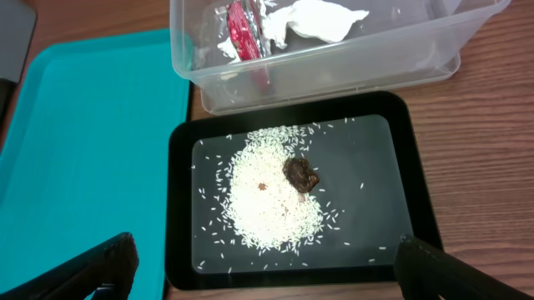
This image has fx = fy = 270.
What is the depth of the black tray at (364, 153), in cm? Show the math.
Actual span ~ 27.2 cm
Edges: (167, 219), (424, 180)
Span in pixels = sqrt((424 - 167)**2 + (219 - 180)**2) = 260 px
Distance from the camera = focal length * actual span / span in pixels = 270 * 27.2 / 260 = 28.2 cm
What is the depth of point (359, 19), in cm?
35.1
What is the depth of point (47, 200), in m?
0.386
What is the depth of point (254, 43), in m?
0.337
